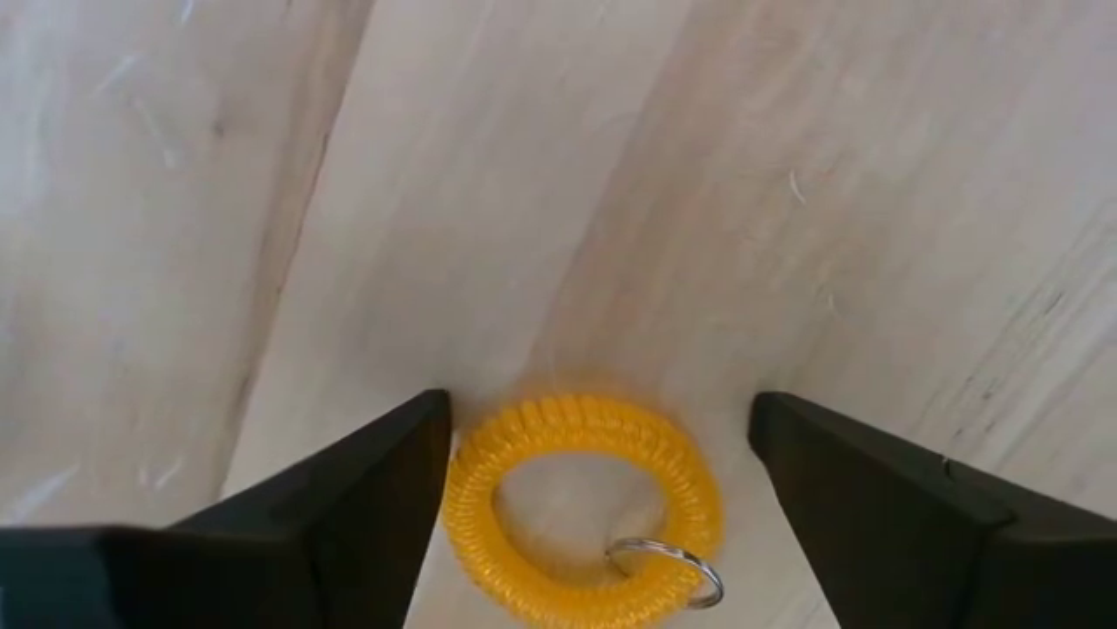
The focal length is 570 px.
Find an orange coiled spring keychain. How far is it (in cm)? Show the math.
Location: (568, 421)
Endpoints: (444, 511), (721, 511)
Span in the image = 721 - 444 = 277 px
Actual span ~ 4.6 cm
Depth = focal length * actual span / span in the image = 570 * 4.6 / 277 = 9.5 cm
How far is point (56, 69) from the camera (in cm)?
7.9
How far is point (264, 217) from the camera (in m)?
0.084
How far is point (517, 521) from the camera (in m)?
0.099
